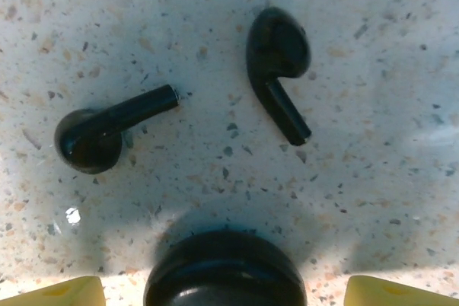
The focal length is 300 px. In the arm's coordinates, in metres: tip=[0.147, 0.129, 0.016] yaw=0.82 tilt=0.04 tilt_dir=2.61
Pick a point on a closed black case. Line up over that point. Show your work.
Closed black case: at (225, 295)
Going straight down, the gripper lands at: (223, 291)
Offset right in the picture ≈ 0.000 m
Offset up in the picture ≈ 0.006 m
Picture right, in the arm's axes = (cos(yaw), sin(yaw)) = (cos(0.82), sin(0.82)) = (0.682, 0.731)
Picture up, in the arm's axes = (-sin(yaw), cos(yaw)) = (-0.731, 0.682)
Move = offset right * picture right + offset up * picture up = 0.000 * (0.682, 0.731) + 0.006 * (-0.731, 0.682) = (-0.004, 0.004) m
Goal = tip + move = (0.147, 0.129) + (-0.004, 0.004) = (0.143, 0.133) m
Distance to move = sqrt((-0.004)^2 + 0.004^2) = 0.006 m
Lined up before the move (within 0.02 m)? 0.006 < 0.02, so yes
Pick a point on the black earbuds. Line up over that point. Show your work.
Black earbuds: at (120, 126)
Going straight down, the gripper lands at: (223, 291)
Offset right in the picture ≈ -0.024 m
Offset up in the picture ≈ 0.052 m
Picture right, in the arm's axes = (cos(yaw), sin(yaw)) = (cos(0.82), sin(0.82)) = (0.682, 0.731)
Picture up, in the arm's axes = (-sin(yaw), cos(yaw)) = (-0.731, 0.682)
Move = offset right * picture right + offset up * picture up = -0.024 * (0.682, 0.731) + 0.052 * (-0.731, 0.682) = (-0.054, 0.018) m
Goal = tip + move = (0.147, 0.129) + (-0.054, 0.018) = (0.093, 0.147) m
Distance to move = sqrt((-0.054)^2 + 0.018^2) = 0.057 m
Lined up before the move (within 0.02 m)? 0.057 >= 0.02, so no
